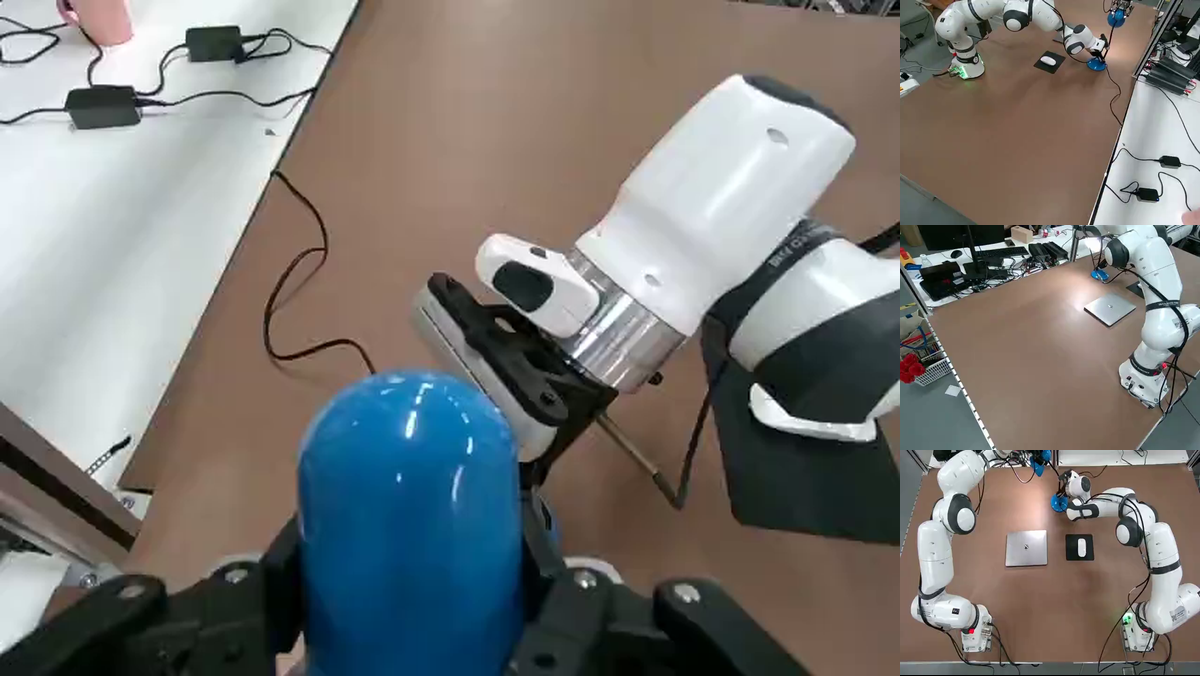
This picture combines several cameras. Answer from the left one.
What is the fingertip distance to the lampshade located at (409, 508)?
around 4.2 centimetres

